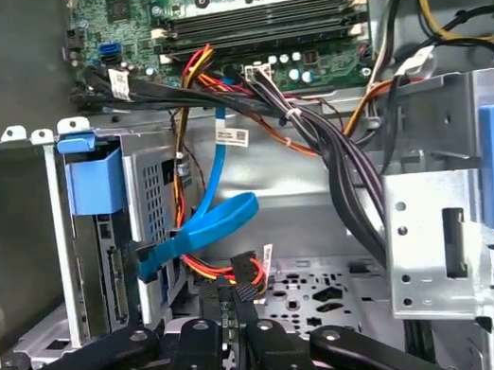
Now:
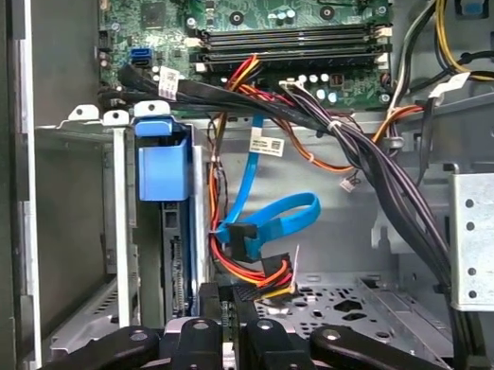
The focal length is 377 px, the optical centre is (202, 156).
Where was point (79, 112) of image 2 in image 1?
[10, 133]
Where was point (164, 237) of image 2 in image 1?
[101, 248]
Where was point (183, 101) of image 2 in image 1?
[137, 101]
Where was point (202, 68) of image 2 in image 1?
[166, 60]
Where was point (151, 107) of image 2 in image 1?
[73, 124]
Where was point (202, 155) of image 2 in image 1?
[136, 163]
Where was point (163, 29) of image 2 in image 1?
[129, 21]
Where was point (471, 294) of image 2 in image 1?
[406, 302]
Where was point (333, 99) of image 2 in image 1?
[308, 79]
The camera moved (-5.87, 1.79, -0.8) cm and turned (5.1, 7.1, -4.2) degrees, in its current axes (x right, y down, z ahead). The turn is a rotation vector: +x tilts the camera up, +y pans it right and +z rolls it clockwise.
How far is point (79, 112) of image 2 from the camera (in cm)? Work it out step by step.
In image 1: (10, 133)
Lens distortion: small
Corrected for the turn = (10, 133) rotated by (-5.1, -7.1, 4.2) degrees = (-51, 149)
Shift in x = -51 - 79 = -130 px
Pixels from centre = -51 - 202 = -253 px
Depth = (focal length · move right - pixels from centre · move ahead) / shift = (377 · (-5.87) - (-253) · (-0.8)) / (-130) = (-2212.99 - 202.4) / (-130) = -2415.39 / (-130) = 18.6 cm
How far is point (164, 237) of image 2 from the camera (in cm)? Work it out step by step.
In image 1: (101, 248)
Lens distortion: small
Corrected for the turn = (101, 248) rotated by (-5.1, -7.1, 4.2) degrees = (37, 279)
Shift in x = 37 - 164 = -127 px
Pixels from centre = 37 - 202 = -165 px
Depth = (focal length · move right - pixels from centre · move ahead) / shift = (377 · (-5.87) - (-165) · (-0.8)) / (-127) = (-2212.99 - 132) / (-127) = -2344.99 / (-127) = 18.5 cm
